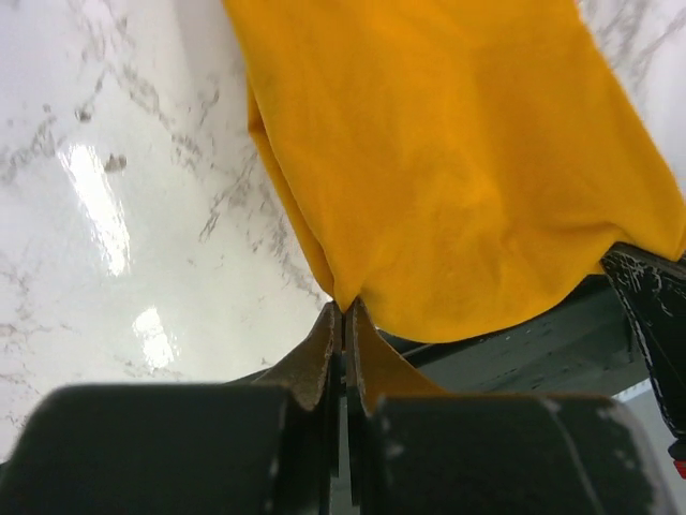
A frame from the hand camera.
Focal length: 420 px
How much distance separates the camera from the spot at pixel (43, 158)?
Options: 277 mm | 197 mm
197 mm
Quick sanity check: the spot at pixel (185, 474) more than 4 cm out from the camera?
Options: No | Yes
No
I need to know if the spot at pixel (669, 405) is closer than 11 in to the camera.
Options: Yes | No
Yes
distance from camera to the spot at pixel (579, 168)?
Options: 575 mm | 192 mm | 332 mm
192 mm
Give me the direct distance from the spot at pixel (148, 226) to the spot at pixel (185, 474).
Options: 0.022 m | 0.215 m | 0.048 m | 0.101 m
0.215 m
